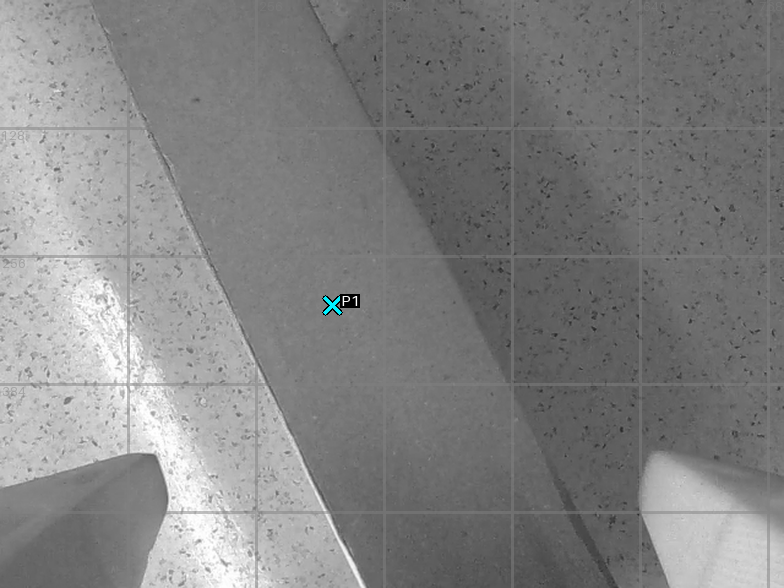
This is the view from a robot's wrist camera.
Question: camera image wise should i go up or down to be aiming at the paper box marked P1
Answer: Up.

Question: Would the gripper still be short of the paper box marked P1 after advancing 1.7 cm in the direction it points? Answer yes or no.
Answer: Yes.

